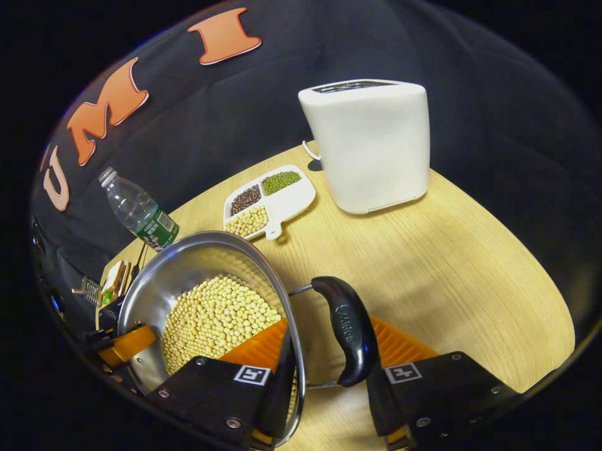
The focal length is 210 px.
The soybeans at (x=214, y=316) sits 19.1 centimeters from the camera.
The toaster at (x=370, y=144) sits 15.5 centimeters from the camera.
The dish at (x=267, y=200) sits 30.0 centimeters from the camera.
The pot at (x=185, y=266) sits 22.2 centimeters from the camera.
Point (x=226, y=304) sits 19.7 centimeters from the camera.
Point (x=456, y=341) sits 9.6 centimeters from the camera.
